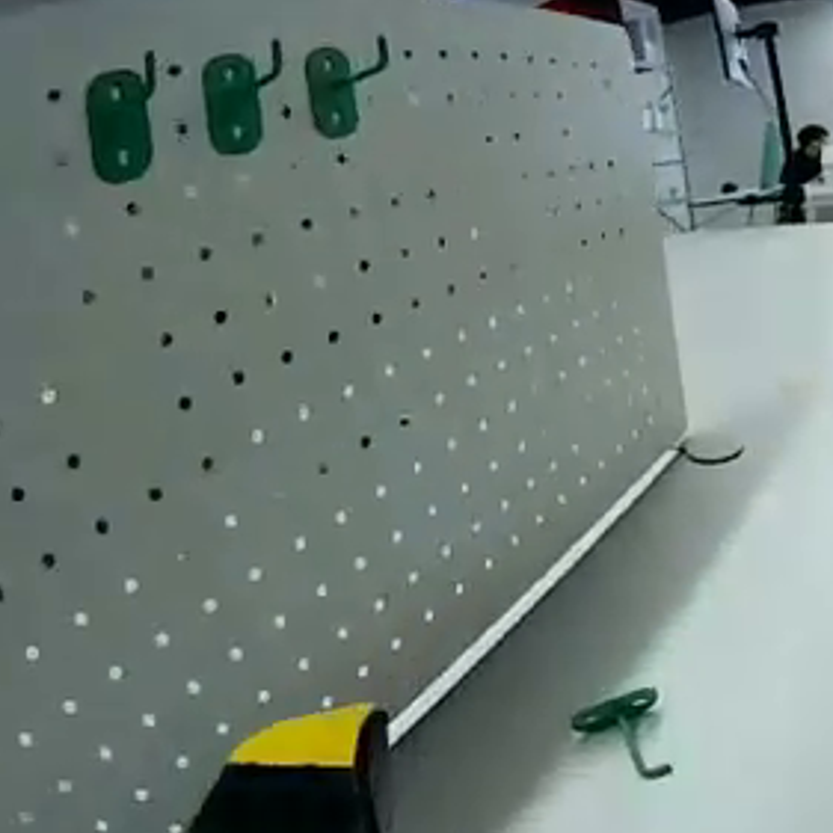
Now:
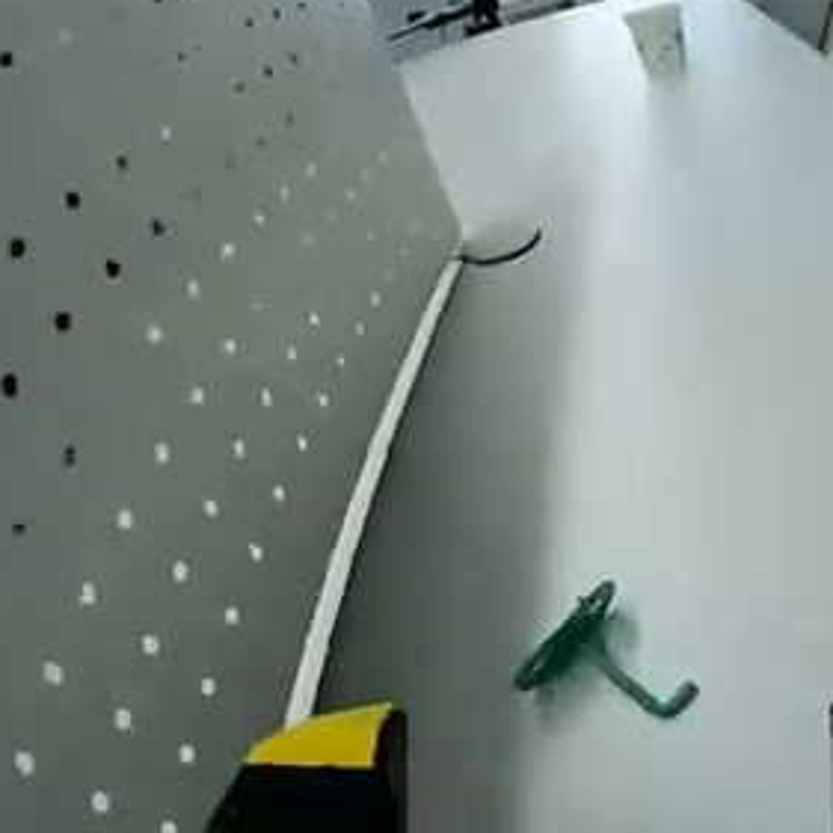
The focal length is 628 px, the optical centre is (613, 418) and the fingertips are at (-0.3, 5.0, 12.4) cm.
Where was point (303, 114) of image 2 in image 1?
[577, 287]
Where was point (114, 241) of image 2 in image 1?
[382, 354]
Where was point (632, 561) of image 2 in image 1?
[681, 690]
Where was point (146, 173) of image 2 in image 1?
[430, 311]
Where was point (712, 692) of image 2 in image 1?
[691, 777]
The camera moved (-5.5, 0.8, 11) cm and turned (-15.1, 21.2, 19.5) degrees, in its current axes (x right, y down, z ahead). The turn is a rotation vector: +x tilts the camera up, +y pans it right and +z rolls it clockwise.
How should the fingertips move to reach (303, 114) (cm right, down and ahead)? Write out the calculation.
Match in image 1: (577, 287)
Lens distortion: too large to triangulate
Depth by eye: about 24.1 cm
Right of the camera: about -14.4 cm
Down from the camera: about -14.1 cm
From the fingertips = (right, down, depth) - fingertips = (-14.4, -14.1, 24.1) - (-0.3, 5.0, 12.4) = (-14.1, -19.1, 11.7) cm
If I closed now, would that point be between the fingertips? no
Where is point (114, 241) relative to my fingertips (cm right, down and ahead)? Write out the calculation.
Match in image 1: (382, 354)
Lens distortion: too large to triangulate
Depth by eye: about 13.7 cm
Right of the camera: about -14.9 cm
Down from the camera: about -5.3 cm
From the fingertips = (right, down, depth) - fingertips = (-14.9, -5.3, 13.7) - (-0.3, 5.0, 12.4) = (-14.6, -10.3, 1.3) cm
If I closed now, would that point be between the fingertips? no
